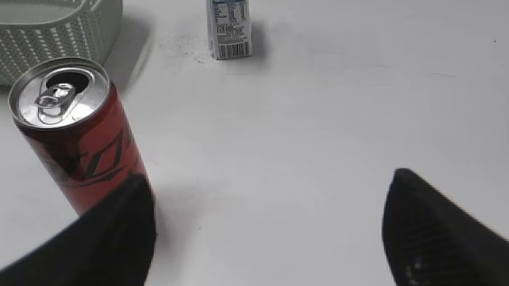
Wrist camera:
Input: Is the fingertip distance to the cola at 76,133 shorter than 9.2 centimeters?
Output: Nope.
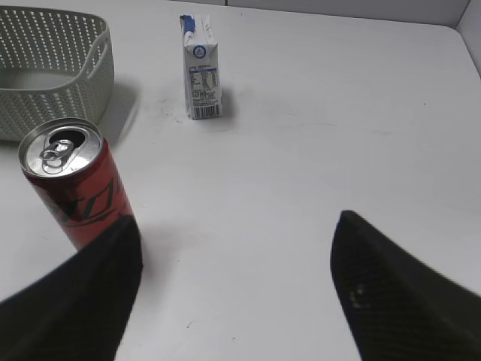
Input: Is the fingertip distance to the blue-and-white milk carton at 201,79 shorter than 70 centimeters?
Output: Yep.
